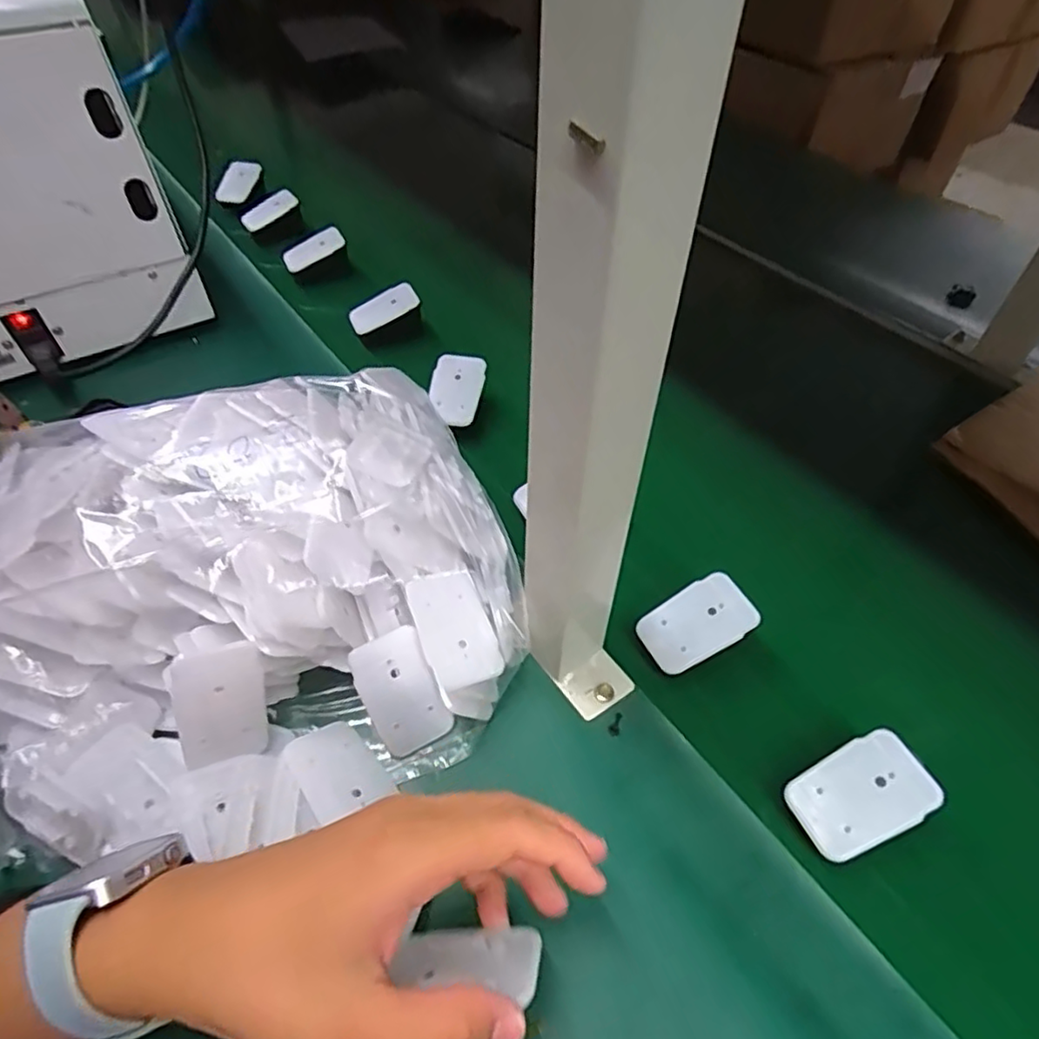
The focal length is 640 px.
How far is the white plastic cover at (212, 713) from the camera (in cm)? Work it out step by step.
Endpoints: (208, 648), (233, 758)
Physical size ≈ 6.1 cm
Size in pixels = √((233 − 208)² + (758 − 648)²) = 113 px
Depth = focal length × physical size / size in pixels = 640 × 6.1 / 113 = 34.5 cm
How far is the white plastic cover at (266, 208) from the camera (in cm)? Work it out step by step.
Endpoints: (243, 227), (294, 194)
Physical size ≈ 7.1 cm
Size in pixels = √((294 − 243)² + (227 − 194)²) = 61 px
Depth = focal length × physical size / size in pixels = 640 × 7.1 / 61 = 74.5 cm
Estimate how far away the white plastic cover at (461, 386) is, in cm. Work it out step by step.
Endpoints: (457, 355), (457, 428)
Physical size ≈ 6.3 cm
Size in pixels = 428 − 355 = 73 px
Depth = focal length × physical size / size in pixels = 640 × 6.3 / 73 = 55.2 cm
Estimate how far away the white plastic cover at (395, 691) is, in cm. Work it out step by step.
Endpoints: (376, 638), (427, 746)
Physical size ≈ 6.9 cm
Size in pixels = √((427 − 376)² + (746 − 638)²) = 119 px
Depth = focal length × physical size / size in pixels = 640 × 6.9 / 119 = 37.1 cm
